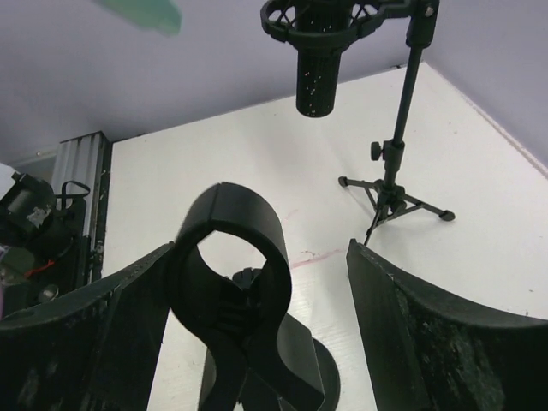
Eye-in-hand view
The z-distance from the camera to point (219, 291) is 13.8 cm.
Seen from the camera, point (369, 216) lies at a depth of 51.7 cm.
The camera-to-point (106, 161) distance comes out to 69.2 cm.
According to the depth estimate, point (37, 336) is 6.2 cm from the camera.
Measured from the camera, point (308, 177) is 58.0 cm away.
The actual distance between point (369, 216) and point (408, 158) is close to 14.2 cm.
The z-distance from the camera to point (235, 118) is 70.6 cm.
